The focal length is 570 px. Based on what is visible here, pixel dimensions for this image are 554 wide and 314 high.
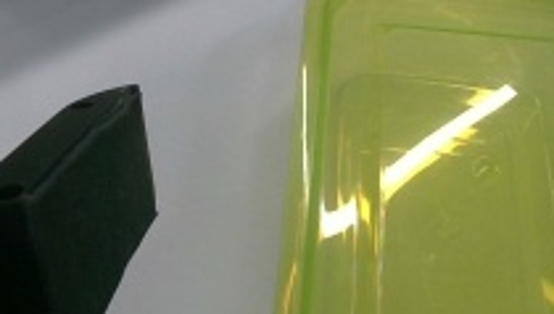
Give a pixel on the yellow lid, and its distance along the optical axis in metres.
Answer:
(473, 244), 0.151 metres

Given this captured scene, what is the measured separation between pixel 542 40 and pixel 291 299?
0.12 m

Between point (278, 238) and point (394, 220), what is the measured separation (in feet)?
0.19

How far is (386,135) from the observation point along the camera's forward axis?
6.49 inches

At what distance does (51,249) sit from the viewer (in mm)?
76

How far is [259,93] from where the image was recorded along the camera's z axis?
0.23m

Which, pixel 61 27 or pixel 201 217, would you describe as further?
pixel 61 27

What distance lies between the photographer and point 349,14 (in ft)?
0.60

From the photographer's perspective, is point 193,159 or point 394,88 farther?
point 193,159

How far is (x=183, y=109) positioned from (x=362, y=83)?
8.1cm

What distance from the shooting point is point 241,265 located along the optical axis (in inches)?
7.73

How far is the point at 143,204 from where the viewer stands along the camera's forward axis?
0.10 m

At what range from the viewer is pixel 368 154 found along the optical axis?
0.16 m

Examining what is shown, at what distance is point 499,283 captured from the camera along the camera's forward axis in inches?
5.75

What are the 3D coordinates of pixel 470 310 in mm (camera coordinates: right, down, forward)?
(49, 39, 143)

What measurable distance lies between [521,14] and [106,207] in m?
0.15

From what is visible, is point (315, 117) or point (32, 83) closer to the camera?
point (315, 117)

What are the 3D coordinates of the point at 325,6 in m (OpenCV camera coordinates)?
(0.016, -0.048, 0.181)
